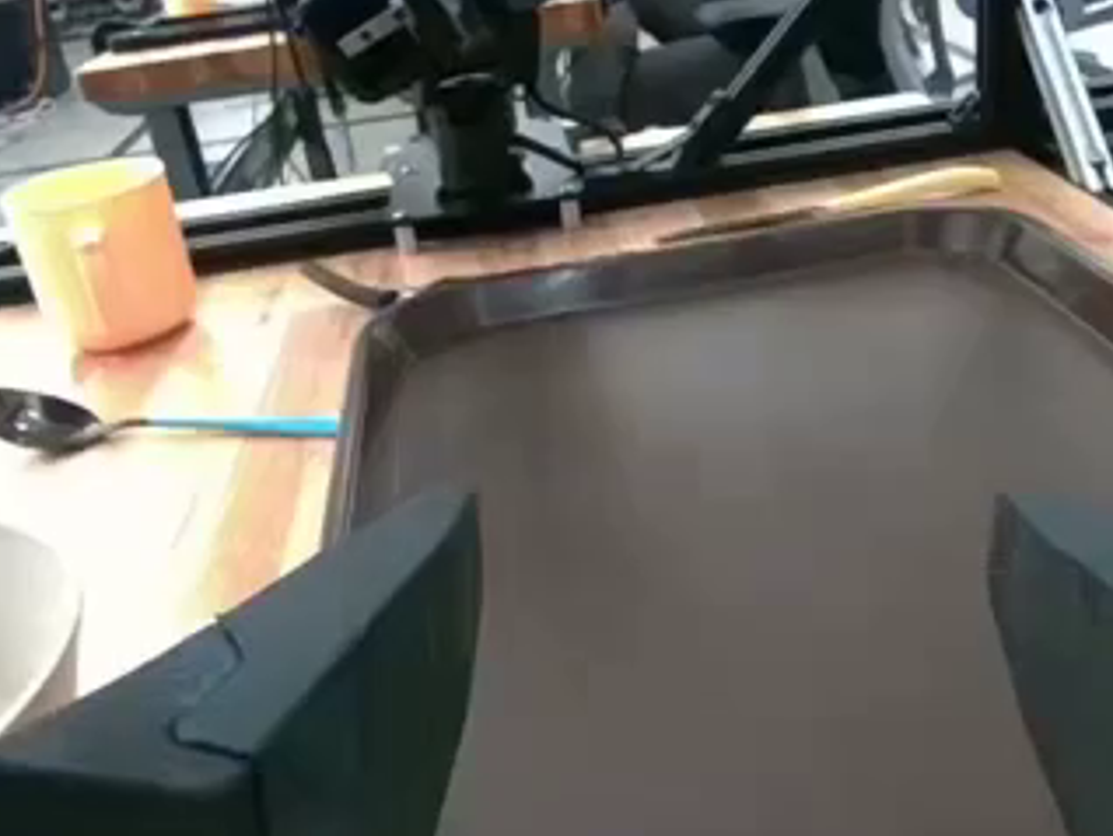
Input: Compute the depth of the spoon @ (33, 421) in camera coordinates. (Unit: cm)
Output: roughly 52.9 cm
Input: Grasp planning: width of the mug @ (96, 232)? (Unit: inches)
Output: roughly 3.2 in
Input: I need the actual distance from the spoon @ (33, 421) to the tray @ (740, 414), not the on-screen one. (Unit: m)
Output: roughly 0.331 m
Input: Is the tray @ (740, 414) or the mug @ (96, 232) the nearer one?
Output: the tray
